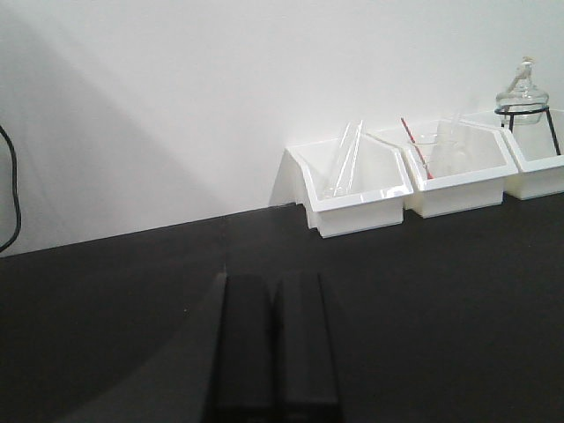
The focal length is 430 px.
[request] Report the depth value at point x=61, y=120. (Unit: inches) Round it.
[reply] 31 in
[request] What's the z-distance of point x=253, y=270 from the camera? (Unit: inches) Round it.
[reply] 24 in
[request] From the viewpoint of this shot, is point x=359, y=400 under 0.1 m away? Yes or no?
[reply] yes
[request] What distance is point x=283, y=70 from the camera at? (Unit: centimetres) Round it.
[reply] 82 cm
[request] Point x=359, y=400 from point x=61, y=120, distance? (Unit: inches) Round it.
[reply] 33 in
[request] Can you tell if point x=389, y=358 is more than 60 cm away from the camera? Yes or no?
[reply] no
